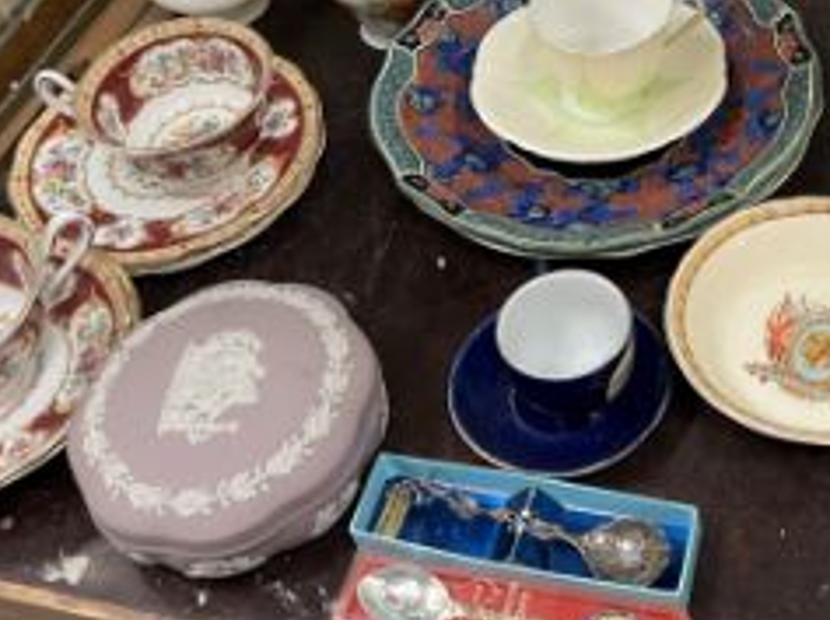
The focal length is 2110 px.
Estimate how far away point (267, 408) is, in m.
0.98
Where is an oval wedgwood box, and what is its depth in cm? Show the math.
Location: (229, 429)
Edges: (96, 523), (362, 334)
Size in pixels = sqrt((362 - 96)^2 + (523 - 334)^2) = 326 px
Physical size ≈ 15.1 cm
Depth = focal length * physical size / size in pixels = 2110 * 15.1 / 326 = 97.7 cm
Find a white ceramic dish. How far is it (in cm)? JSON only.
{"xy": [821, 320], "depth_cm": 102.8}
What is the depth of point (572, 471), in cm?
97.9
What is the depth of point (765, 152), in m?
1.08
